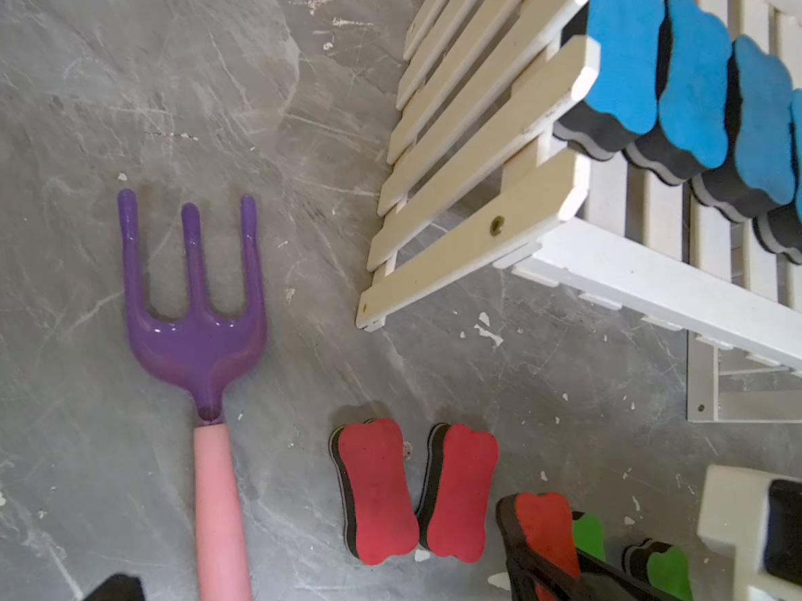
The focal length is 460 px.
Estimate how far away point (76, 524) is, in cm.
22.0
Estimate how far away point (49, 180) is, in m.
0.238
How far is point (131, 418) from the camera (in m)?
0.235
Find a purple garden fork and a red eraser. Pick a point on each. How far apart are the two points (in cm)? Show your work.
Purple garden fork: at (205, 348), depth ≈ 24.3 cm
Red eraser: at (364, 445), depth ≈ 25.4 cm
Offset in the image plane ≈ 9.9 cm
Depth offset = 25.4 - 24.3 = 1.1 cm
Total distance = sqrt(offset in the image plane^2 + depth offset^2) = sqrt(9.9^2 + 1.1^2) = 10.0 cm
